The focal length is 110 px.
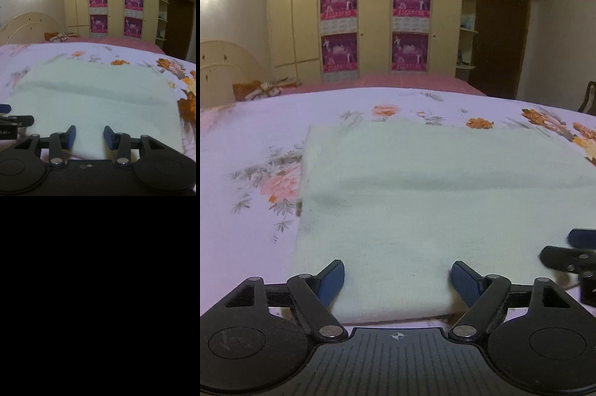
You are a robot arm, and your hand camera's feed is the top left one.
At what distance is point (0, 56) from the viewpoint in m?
0.456

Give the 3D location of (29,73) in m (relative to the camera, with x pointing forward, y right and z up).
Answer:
(0.282, -0.203, 0.077)

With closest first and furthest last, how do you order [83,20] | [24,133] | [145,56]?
[24,133], [145,56], [83,20]

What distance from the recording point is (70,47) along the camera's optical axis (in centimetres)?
46.9

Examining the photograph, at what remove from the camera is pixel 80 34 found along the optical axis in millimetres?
2331

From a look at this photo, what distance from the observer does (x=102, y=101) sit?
205mm

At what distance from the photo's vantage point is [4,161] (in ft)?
0.127

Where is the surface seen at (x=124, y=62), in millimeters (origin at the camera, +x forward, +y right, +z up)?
(347, 88, 115)

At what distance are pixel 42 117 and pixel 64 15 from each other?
272.5cm

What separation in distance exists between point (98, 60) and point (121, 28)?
2.251 metres

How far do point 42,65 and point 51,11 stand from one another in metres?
2.070

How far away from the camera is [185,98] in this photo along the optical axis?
0.222 meters

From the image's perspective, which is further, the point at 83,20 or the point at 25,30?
the point at 83,20

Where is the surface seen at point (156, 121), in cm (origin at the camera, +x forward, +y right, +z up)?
(16.9, 10.1, -3.9)

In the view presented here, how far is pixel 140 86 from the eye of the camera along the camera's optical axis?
229 mm

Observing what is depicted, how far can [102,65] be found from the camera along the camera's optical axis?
1.057ft

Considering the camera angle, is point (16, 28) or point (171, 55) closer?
point (16, 28)

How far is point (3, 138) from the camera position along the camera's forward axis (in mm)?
98

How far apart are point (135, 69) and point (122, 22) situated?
90.55 inches

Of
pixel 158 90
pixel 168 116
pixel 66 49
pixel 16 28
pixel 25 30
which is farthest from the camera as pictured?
pixel 25 30

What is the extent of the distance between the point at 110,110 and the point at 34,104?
14.9 cm

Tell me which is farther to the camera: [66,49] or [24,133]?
[66,49]

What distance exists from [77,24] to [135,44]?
1.524m
